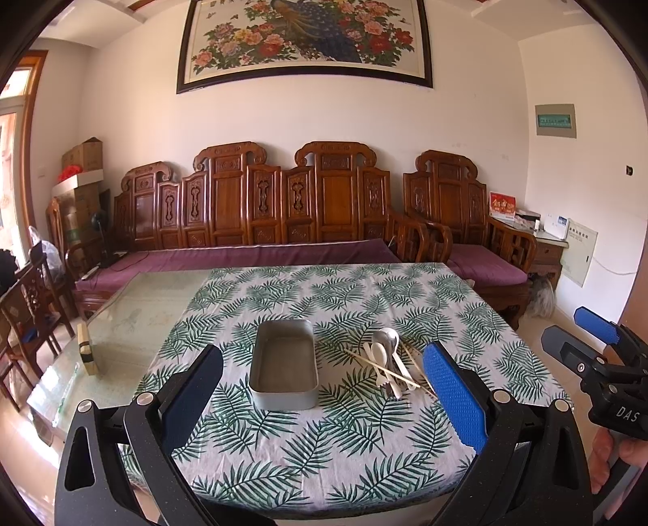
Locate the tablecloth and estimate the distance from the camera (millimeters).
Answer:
(324, 457), 309 millimeters

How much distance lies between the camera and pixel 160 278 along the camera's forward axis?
85.4 cm

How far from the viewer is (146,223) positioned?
1.479 m

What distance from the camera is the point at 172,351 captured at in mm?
506

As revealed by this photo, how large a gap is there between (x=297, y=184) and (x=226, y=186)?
0.474m

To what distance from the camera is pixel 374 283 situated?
829mm

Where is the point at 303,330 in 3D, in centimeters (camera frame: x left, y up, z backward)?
(4.7, -12.8, -56.5)

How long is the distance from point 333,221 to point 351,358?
1.150 m

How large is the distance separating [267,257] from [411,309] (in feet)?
2.895

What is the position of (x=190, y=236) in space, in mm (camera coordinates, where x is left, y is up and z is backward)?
(904, 269, -1515)

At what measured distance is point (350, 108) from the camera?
1353mm

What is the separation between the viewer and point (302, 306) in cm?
70.3

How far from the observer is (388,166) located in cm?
151.7

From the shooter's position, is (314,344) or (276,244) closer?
(314,344)

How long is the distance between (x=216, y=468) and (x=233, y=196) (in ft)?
4.966

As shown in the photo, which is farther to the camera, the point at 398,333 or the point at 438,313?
the point at 438,313

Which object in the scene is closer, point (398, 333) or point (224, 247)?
point (398, 333)

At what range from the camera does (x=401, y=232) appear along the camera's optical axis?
129.2cm
